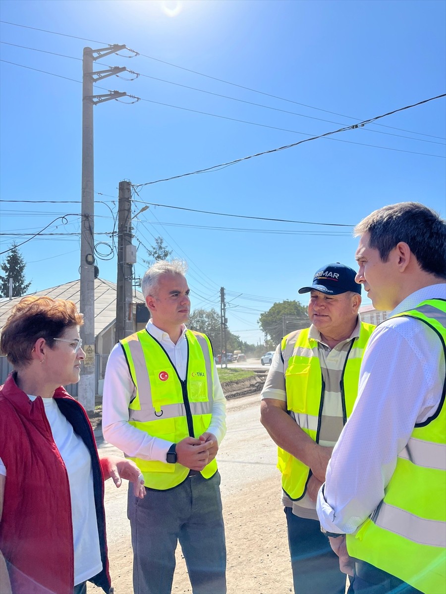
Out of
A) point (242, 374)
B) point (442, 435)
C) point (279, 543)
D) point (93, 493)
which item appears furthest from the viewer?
point (242, 374)

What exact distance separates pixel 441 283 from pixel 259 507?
14.0 feet

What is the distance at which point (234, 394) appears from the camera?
1897 cm

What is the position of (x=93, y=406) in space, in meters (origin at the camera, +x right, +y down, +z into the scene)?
(-3.52, 2.98, 12.34)

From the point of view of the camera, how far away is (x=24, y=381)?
6.55 ft

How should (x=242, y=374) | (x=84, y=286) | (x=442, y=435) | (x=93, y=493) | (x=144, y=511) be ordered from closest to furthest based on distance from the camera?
(x=442, y=435) → (x=93, y=493) → (x=144, y=511) → (x=84, y=286) → (x=242, y=374)

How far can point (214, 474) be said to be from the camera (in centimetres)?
275

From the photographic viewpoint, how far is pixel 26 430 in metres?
1.79

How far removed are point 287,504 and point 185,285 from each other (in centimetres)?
147

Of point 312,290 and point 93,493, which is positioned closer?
point 93,493

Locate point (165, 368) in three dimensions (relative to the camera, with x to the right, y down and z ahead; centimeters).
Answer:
(-35, 43, 273)

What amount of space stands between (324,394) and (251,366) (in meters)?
42.8

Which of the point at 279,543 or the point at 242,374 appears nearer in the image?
the point at 279,543

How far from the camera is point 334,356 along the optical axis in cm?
263

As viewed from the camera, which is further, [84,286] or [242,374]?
[242,374]

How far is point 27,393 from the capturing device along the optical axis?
6.52ft

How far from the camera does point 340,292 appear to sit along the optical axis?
2.66 metres

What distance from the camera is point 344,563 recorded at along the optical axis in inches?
68.4

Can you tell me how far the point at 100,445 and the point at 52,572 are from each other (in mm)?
8354

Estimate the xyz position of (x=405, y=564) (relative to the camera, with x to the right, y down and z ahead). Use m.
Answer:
(0.53, 0.78, 1.32)

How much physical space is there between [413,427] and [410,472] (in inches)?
5.3

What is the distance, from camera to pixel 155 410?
2652 mm

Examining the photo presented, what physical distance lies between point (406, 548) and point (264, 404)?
4.72 feet
